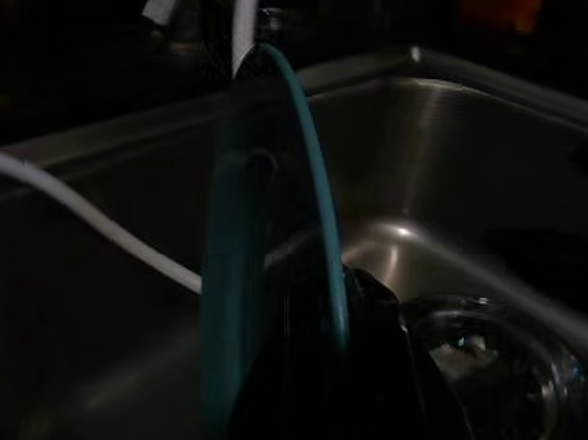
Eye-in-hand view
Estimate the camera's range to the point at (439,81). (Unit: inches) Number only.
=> 20.8
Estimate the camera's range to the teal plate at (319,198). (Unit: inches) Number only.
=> 3.8
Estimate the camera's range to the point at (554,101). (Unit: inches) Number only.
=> 18.5
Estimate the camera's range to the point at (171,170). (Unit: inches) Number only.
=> 15.0
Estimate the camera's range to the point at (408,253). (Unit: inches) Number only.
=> 22.8
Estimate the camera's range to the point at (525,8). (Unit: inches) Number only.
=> 22.6
